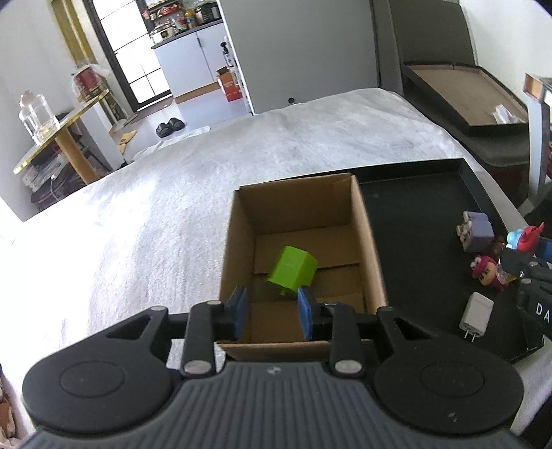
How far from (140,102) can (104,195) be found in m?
2.699

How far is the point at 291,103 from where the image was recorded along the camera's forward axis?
58.62 inches

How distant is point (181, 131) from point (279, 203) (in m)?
1.797

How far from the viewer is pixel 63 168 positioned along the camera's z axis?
1083 mm

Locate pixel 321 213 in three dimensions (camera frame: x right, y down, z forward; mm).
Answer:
(65, -23, 335)

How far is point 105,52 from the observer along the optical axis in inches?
76.59

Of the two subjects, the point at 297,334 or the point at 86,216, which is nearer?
the point at 297,334

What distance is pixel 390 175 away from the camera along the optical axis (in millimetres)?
387

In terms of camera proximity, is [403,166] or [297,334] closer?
[297,334]

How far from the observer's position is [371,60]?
4.284 ft

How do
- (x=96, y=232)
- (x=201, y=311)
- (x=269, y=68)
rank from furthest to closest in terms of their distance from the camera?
(x=269, y=68)
(x=96, y=232)
(x=201, y=311)

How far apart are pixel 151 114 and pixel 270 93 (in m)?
1.653

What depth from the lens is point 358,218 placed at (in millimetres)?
282

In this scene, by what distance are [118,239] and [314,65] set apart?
4.752 feet

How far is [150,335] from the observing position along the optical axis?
72mm

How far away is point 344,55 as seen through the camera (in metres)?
1.279

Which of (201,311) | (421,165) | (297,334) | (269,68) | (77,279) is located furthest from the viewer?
(269,68)

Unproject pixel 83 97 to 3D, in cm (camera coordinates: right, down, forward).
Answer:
(-78.1, -55.4, 74.8)

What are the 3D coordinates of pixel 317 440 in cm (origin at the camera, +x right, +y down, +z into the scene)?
(0.9, 4.0, 3.7)

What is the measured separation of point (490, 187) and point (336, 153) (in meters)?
0.311

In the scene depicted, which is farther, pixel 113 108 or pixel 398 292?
pixel 113 108

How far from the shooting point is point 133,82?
236.0cm

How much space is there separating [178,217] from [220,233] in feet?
0.385
